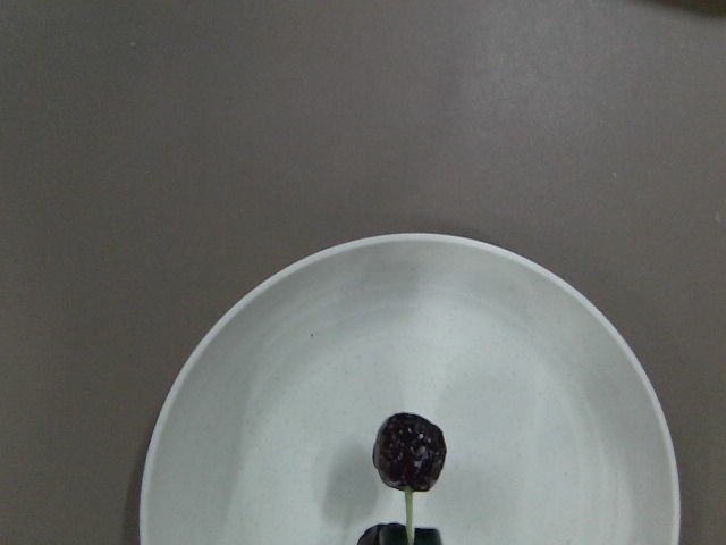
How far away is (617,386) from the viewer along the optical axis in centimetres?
20.8

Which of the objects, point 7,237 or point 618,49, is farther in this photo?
point 618,49

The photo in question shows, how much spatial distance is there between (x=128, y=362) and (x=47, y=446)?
1.77 inches

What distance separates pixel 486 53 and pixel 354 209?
9.6cm

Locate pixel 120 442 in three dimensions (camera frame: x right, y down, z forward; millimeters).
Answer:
(-98, 69, 211)

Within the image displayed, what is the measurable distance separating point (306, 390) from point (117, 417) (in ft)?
0.25

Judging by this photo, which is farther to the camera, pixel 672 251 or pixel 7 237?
pixel 672 251

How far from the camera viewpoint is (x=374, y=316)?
0.22m

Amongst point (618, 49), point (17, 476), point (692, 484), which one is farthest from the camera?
point (618, 49)

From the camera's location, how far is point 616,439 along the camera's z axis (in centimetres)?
21.3

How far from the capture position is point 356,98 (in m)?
0.23

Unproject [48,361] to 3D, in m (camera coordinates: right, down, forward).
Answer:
(-0.128, 0.037, 0.213)

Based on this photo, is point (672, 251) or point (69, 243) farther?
point (672, 251)

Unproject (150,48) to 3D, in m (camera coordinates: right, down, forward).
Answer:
(-0.094, -0.098, 0.230)

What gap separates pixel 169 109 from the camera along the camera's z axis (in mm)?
228

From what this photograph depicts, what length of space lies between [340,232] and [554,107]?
11.5 centimetres

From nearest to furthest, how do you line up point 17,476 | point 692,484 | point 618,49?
1. point 17,476
2. point 692,484
3. point 618,49

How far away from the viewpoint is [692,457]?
229 millimetres

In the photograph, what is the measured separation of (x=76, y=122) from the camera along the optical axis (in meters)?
0.22

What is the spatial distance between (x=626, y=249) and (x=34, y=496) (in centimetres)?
27.0

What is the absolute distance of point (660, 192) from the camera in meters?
0.24

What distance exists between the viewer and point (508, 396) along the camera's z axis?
22.1 centimetres

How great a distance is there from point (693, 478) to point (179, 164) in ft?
0.86
